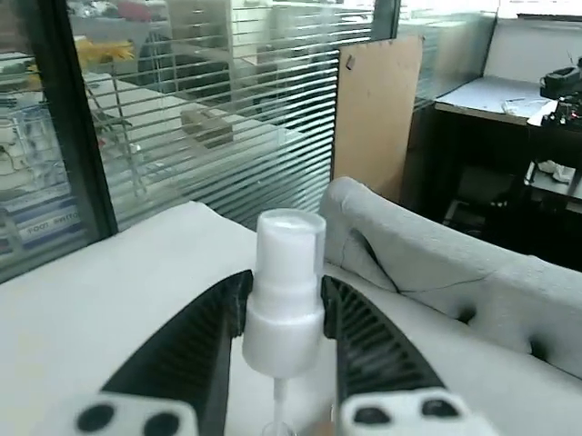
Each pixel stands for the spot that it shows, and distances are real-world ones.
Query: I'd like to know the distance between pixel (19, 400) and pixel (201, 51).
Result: 24 in
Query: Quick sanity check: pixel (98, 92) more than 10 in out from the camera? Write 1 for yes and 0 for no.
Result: 1
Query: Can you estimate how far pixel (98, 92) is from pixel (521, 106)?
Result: 61 in
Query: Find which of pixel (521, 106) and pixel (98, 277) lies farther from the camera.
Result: pixel (521, 106)
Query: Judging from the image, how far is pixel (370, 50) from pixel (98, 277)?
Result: 35 in
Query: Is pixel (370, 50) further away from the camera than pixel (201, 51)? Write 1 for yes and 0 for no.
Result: 1
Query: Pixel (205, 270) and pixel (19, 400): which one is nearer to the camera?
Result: pixel (19, 400)
